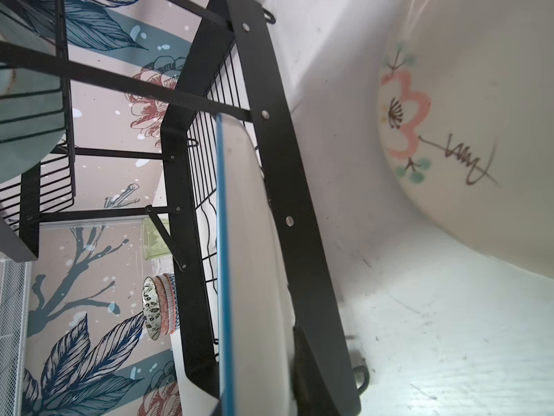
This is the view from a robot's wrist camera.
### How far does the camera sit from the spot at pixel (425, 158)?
15.1 centimeters

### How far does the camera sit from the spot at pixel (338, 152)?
21.7 centimeters

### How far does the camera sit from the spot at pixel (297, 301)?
17.2 centimeters

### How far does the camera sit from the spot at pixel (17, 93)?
15.8 centimeters

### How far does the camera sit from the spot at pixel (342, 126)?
21.3 centimeters

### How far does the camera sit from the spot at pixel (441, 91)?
14.6 centimeters

